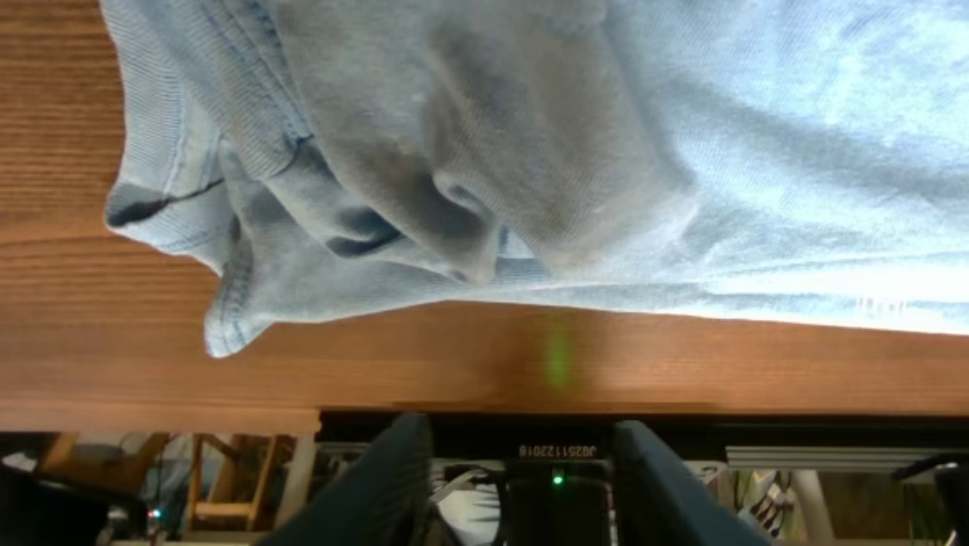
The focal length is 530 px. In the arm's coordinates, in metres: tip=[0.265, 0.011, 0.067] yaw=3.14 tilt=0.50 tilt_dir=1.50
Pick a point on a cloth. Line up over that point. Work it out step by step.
Cloth: at (713, 138)
Where the gripper would land: (530, 231)
Gap right in the image ≈ 0.042 m
Gap up in the image ≈ 0.010 m
Image right, in the arm's axes = (cos(yaw), sin(yaw)) = (cos(3.14), sin(3.14)) = (-1.000, 0.002)
Image up, in the arm's axes = (-sin(yaw), cos(yaw)) = (-0.002, -1.000)
Move = gap right × image right + gap up × image up = 0.042 × (-1.000, 0.002) + 0.010 × (-0.002, -1.000) = (-0.042, -0.010) m
Goal = tip + move = (0.265, 0.011) + (-0.042, -0.010) = (0.223, 0.001) m
Length of the move = √((-0.042)² + (-0.010)²) = 0.043 m
Already lined up (within 0.02 m)? 0.043 ≥ 0.02, so no
